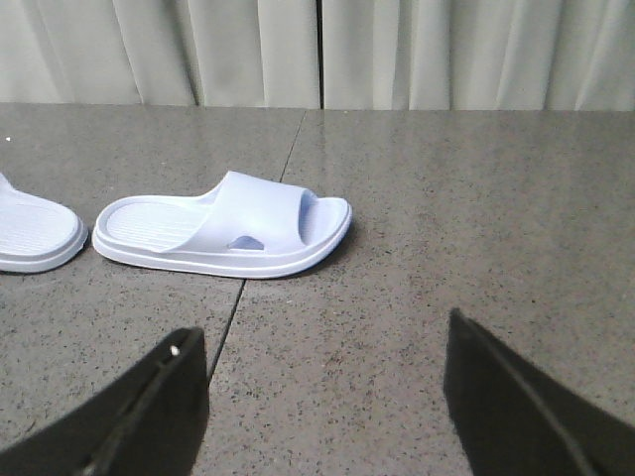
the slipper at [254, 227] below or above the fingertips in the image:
above
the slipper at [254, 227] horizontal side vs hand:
left
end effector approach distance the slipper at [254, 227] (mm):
293
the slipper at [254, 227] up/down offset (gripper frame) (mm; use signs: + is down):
76
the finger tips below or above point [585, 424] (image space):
above
